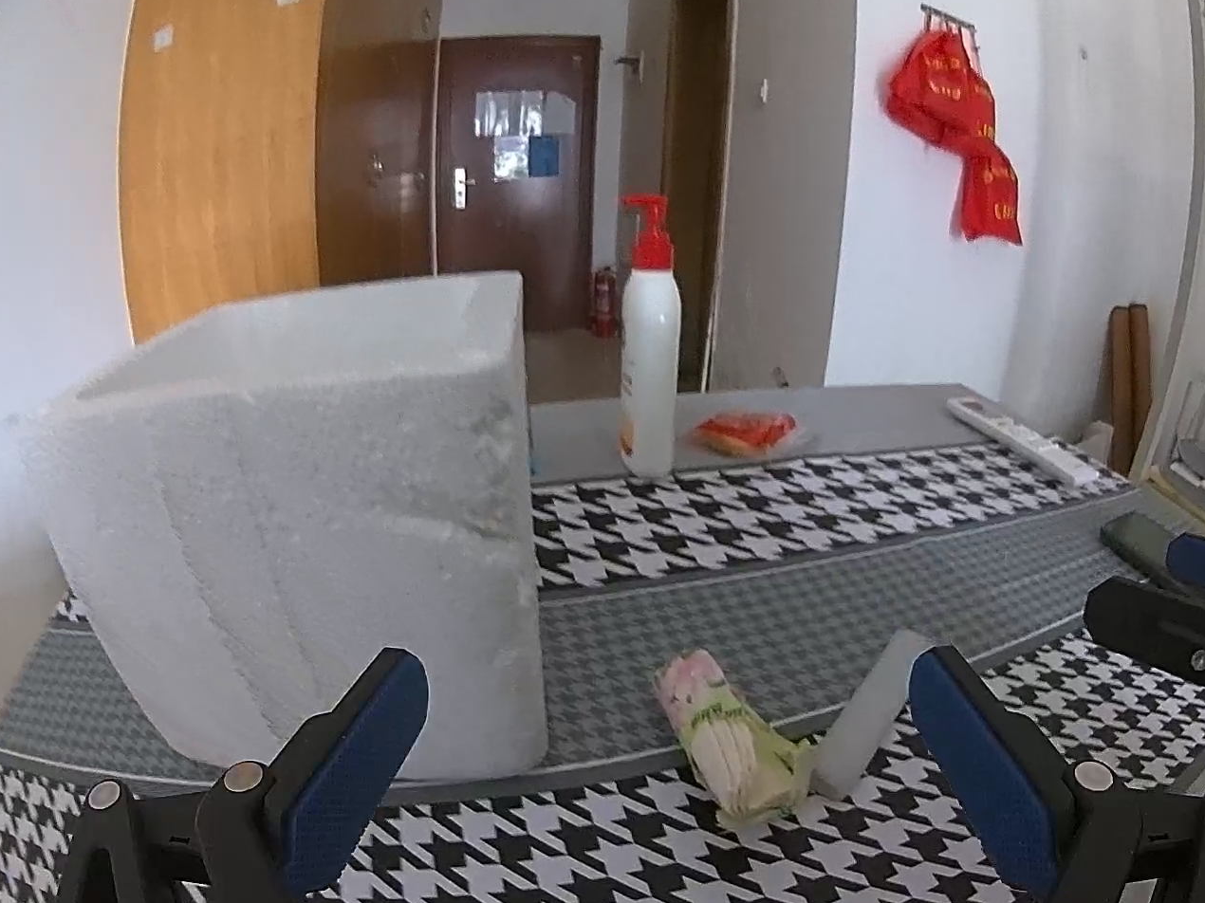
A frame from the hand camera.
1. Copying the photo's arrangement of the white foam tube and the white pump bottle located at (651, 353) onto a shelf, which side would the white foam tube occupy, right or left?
right
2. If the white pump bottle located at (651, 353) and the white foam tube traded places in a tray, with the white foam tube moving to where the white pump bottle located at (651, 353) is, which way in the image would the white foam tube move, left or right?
left
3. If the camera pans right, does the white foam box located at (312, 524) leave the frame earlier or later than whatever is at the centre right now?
earlier
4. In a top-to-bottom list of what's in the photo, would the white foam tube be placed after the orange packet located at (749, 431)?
yes
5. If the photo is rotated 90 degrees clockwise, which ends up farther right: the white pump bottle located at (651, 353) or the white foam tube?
the white pump bottle
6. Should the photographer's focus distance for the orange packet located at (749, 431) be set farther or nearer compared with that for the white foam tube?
farther
